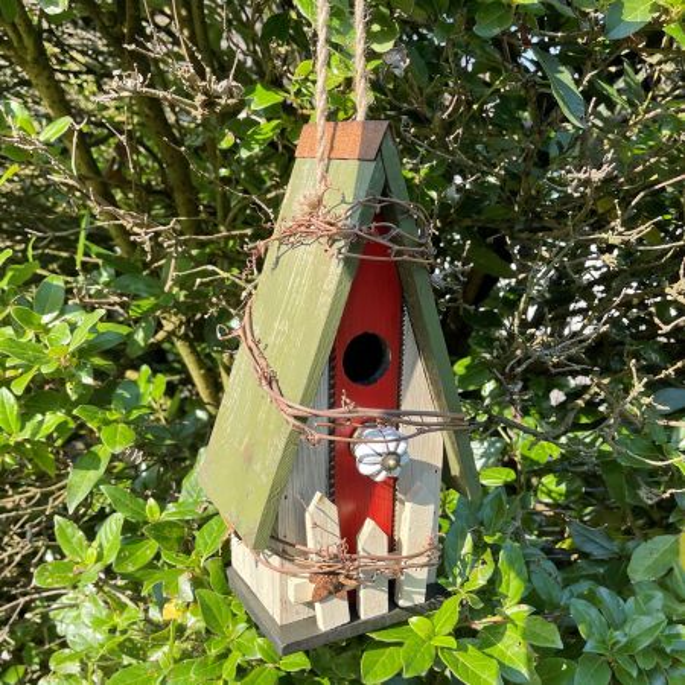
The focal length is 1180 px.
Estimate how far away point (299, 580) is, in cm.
79.2
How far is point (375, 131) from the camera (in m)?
0.732
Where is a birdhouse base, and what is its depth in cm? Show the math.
Location: (309, 627)
Edges: (254, 621), (439, 606)
Size in pixels = sqrt((439 - 254)^2 + (621 - 606)^2) = 186 px
Actual size: about 12.6 cm
Depth = focal length * actual size / size in pixels = 1180 * 12.6 / 186 = 79.9 cm
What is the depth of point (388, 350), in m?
0.799
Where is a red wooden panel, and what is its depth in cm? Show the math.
Location: (376, 395)
Edges: (355, 550), (376, 245)
Size in pixels = sqrt((376 - 355)^2 + (550 - 245)^2) = 306 px
Actual size: about 20.5 cm
Depth = focal length * actual size / size in pixels = 1180 * 20.5 / 306 = 79.1 cm
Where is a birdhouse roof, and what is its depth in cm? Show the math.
Location: (312, 332)
Edges: (248, 545), (382, 122)
Size in pixels = sqrt((382 - 248)^2 + (545 - 122)^2) = 444 px
Actual size: about 28.8 cm
Depth = focal length * actual size / size in pixels = 1180 * 28.8 / 444 = 76.5 cm
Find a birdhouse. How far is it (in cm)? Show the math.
Location: (338, 405)
Edges: (320, 643), (356, 122)
Size in pixels = sqrt((356 - 320)^2 + (643 - 122)^2) = 522 px
Actual size: about 34.8 cm
Depth = focal length * actual size / size in pixels = 1180 * 34.8 / 522 = 78.7 cm
